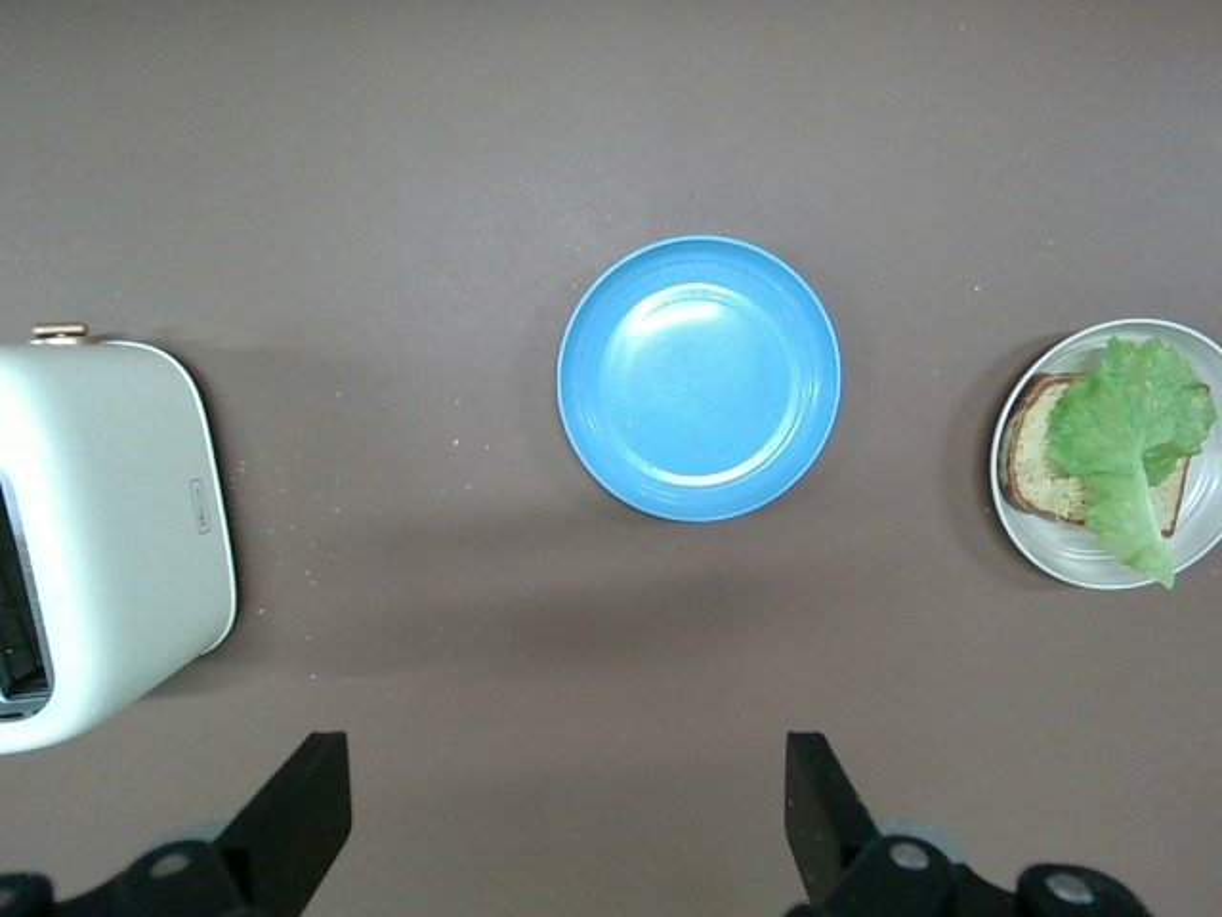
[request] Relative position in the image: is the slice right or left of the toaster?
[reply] Right.
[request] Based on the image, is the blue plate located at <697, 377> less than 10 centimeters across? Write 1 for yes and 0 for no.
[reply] 0
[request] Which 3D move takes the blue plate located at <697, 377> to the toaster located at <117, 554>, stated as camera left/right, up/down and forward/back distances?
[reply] Left by 34.2 centimeters, then down by 11.5 centimeters, then back by 11.9 centimeters.
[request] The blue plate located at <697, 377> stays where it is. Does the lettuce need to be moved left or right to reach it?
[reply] Left.
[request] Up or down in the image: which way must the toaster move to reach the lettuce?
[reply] Up.
